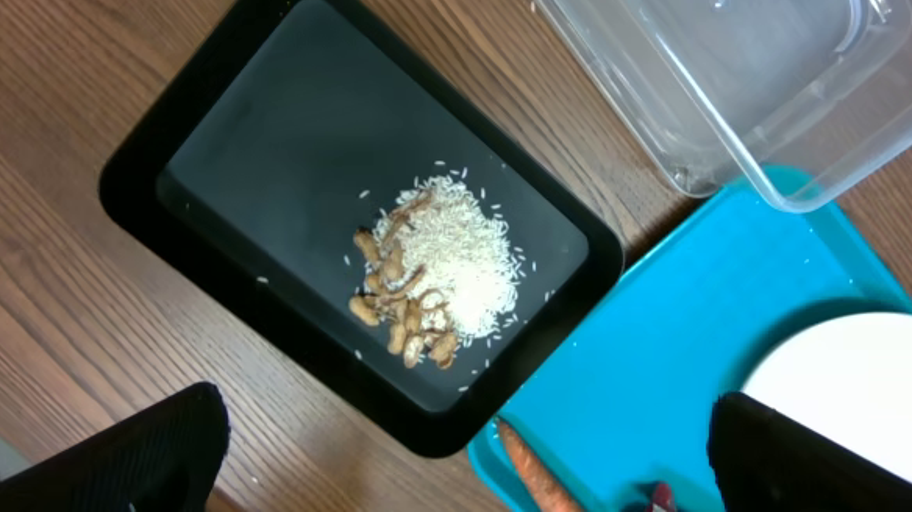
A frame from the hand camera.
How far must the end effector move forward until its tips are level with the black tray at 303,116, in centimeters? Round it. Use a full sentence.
In the gripper's forward direction, the gap from the tips to the black tray at 303,116 measures 25 cm.
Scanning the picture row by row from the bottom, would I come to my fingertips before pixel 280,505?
No.
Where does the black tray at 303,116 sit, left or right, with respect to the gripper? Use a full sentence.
To grasp the black tray at 303,116, the jaws have to slide left.
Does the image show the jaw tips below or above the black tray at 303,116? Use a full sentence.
In the image, the jaw tips are below the black tray at 303,116.
